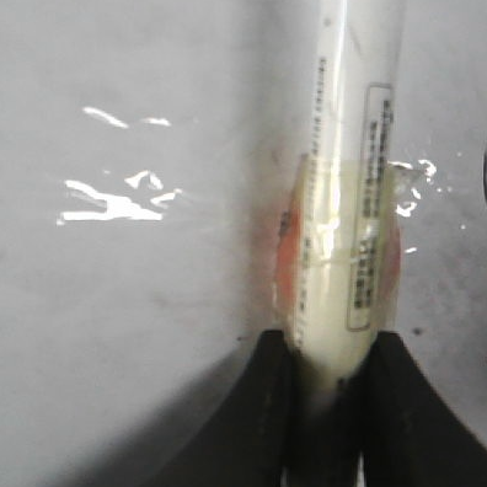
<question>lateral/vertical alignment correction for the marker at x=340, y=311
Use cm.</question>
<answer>About 0 cm to the right and 2 cm up.</answer>
